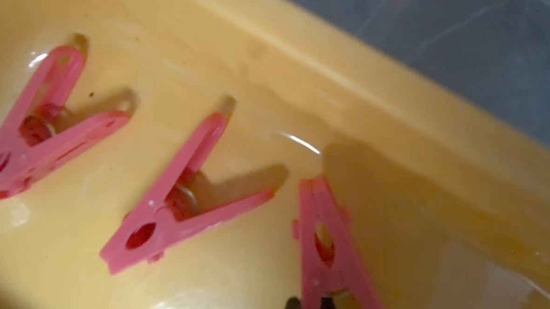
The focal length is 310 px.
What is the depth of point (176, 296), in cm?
10.8
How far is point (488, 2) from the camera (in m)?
0.101
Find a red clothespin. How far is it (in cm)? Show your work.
Pixel: (334, 273)
Edges: (302, 293), (363, 268)
Size in the image = √((363 - 302)² + (293 - 268)²) = 66 px
Real size ≈ 2.1 cm
Depth = focal length · real size / size in the image = 310 · 2.1 / 66 = 9.9 cm
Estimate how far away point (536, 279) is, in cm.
9.8
